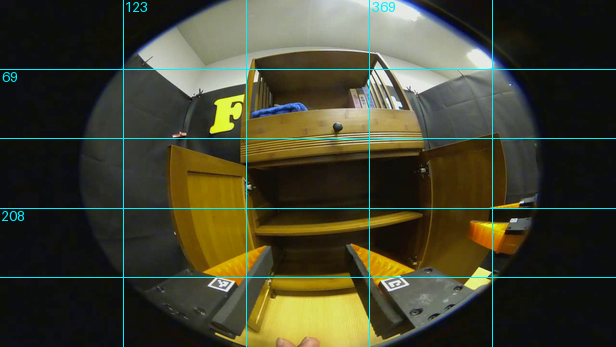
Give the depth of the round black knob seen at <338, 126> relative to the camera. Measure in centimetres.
37.8
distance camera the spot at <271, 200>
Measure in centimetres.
64.4
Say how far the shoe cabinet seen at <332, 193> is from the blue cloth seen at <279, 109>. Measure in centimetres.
49.1
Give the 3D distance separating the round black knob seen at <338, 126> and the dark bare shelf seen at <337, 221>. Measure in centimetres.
32.2
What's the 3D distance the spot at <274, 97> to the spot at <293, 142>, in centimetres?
62.9
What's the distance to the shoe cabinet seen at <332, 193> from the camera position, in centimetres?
73.7
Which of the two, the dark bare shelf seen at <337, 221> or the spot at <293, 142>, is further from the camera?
dark bare shelf seen at <337, 221>
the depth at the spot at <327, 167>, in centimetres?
74.3
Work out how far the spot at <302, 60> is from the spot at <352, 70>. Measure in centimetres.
26.5
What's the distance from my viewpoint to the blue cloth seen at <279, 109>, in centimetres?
45.5
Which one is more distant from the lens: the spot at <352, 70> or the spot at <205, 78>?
spot at <205, 78>
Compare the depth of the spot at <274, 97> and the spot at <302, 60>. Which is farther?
spot at <274, 97>
